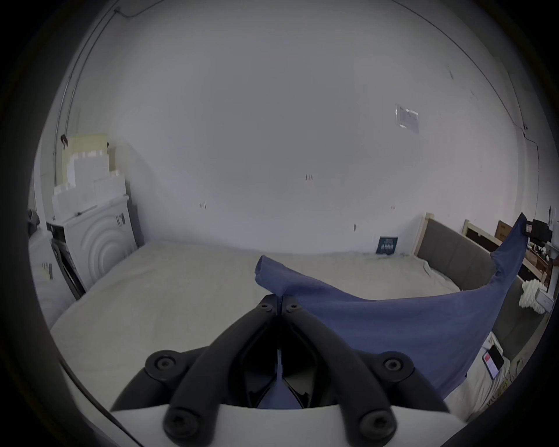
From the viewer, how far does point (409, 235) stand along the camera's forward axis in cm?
103.9

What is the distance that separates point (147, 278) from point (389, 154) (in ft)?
5.119

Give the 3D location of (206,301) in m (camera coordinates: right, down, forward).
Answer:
(-0.295, 0.316, 0.578)

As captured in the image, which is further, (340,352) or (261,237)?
(261,237)

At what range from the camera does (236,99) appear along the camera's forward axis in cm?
75.2

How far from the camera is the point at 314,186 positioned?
36.73 inches

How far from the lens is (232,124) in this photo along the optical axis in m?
0.808

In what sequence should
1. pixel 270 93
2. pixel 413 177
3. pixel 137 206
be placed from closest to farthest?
pixel 270 93, pixel 413 177, pixel 137 206

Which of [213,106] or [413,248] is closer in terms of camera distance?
[213,106]

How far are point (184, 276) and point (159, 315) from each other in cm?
25.7

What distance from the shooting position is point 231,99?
2.459ft

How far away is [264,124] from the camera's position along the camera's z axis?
81.1 cm

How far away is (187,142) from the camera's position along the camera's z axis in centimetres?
83.4

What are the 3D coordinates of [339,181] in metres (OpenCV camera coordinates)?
(0.353, -0.253, 0.921)

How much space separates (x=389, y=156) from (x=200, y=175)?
1.206 meters

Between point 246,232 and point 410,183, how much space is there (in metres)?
1.194

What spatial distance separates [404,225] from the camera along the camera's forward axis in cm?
101.3

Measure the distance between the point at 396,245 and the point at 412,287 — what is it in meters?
0.480

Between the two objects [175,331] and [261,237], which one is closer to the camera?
[175,331]

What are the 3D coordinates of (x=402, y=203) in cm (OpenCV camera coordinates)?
(86.7, -14.2, 95.8)

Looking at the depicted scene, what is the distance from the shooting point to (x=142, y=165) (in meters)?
0.875

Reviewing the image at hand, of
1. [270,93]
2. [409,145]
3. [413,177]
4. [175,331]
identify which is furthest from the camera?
[413,177]

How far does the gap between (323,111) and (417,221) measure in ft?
3.467
